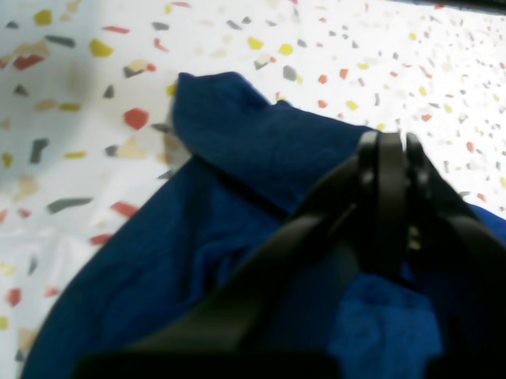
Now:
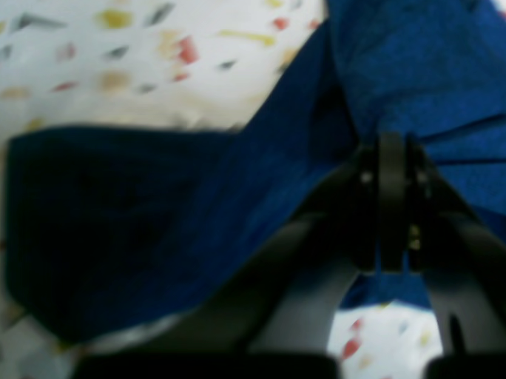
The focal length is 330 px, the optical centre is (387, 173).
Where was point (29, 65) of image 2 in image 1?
out of view
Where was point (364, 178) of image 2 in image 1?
on the gripper
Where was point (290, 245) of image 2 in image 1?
on the gripper
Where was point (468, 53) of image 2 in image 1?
hidden
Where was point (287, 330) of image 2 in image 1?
on the gripper
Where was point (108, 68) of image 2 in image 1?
out of view
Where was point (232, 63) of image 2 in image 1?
out of view
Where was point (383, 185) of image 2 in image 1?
on the gripper
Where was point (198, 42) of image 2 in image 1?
out of view
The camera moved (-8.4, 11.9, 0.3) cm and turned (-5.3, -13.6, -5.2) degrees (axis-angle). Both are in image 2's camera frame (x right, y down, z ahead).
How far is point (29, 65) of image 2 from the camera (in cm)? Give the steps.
Same point in image 1: out of view, so can't triangulate
Estimated depth ~ 15.0 cm
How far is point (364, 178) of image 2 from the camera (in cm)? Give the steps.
Same point in image 1: it moves with the camera, so can't triangulate
Estimated depth ~ 9.3 cm
